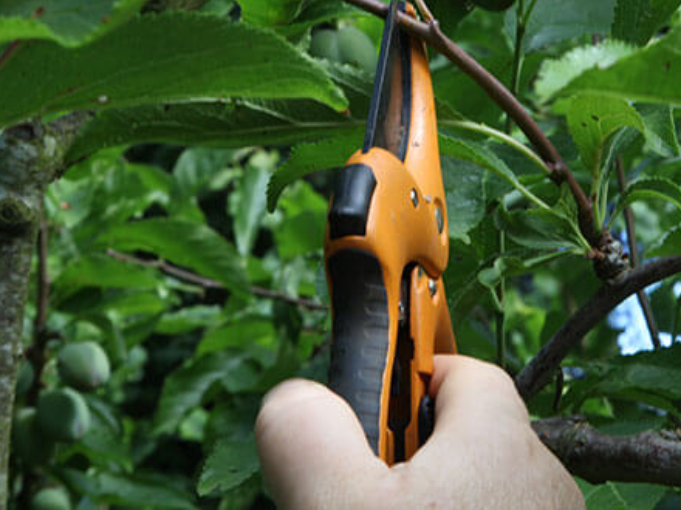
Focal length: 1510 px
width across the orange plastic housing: 39 mm
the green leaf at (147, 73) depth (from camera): 410 mm
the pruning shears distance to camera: 464 mm
